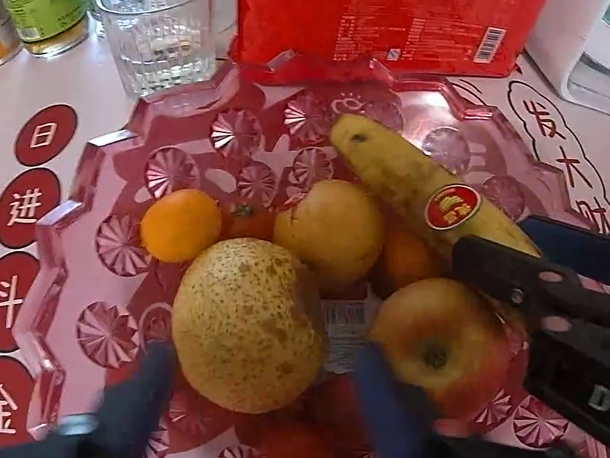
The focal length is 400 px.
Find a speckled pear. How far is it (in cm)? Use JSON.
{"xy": [245, 325], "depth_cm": 13.1}
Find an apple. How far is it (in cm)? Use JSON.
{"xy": [444, 345], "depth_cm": 13.8}
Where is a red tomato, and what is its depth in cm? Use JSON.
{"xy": [294, 448], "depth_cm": 15.1}
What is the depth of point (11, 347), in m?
0.186
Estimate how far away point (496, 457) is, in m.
0.063
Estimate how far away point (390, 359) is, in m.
0.146
